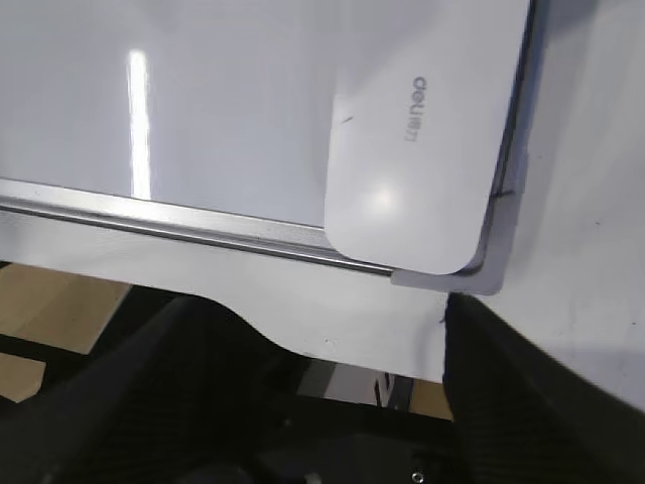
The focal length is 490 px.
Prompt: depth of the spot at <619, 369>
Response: Around 22.7 cm.

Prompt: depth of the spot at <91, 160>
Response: Around 26.0 cm.

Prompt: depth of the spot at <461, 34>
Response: Around 16.4 cm.

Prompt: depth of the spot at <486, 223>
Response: Around 20.2 cm.

